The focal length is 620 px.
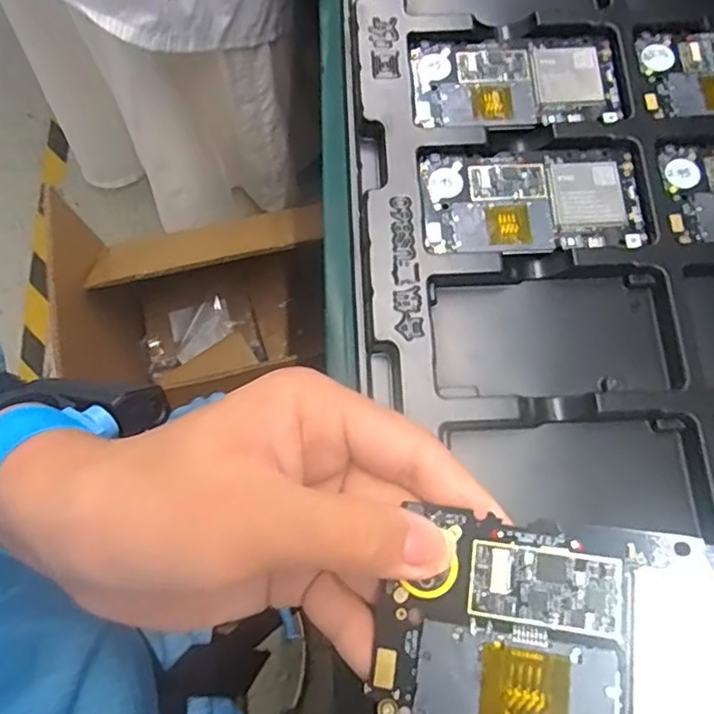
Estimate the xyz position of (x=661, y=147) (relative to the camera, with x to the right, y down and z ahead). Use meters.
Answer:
(0.184, -0.126, 0.372)

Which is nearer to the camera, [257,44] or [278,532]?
[278,532]

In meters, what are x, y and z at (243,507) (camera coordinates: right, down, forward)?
(-0.033, 0.044, 0.181)

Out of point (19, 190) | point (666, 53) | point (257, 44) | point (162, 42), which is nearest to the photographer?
point (666, 53)

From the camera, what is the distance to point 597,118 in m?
0.379

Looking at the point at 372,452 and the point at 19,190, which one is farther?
the point at 19,190

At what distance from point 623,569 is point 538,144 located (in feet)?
0.894

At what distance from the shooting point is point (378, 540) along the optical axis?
18.3 centimetres

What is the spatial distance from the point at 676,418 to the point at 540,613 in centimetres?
17.6

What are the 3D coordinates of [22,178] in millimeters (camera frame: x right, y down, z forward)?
(-685, -366, 1262)

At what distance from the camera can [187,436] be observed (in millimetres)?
201

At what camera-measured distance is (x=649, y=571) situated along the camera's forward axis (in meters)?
0.188

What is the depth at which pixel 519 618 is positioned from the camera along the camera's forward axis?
0.627 ft

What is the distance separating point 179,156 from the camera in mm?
882

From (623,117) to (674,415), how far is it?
18.7cm

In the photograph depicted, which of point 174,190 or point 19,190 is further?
point 19,190

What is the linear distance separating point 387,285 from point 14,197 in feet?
3.977

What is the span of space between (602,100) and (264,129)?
60.4 cm

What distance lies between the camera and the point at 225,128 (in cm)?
86.6

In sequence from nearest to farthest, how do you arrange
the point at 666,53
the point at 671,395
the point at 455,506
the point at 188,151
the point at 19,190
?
the point at 455,506 < the point at 671,395 < the point at 666,53 < the point at 188,151 < the point at 19,190

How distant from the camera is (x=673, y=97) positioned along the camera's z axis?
380 mm

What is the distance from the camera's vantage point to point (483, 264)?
352mm

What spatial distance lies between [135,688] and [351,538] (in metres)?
0.208
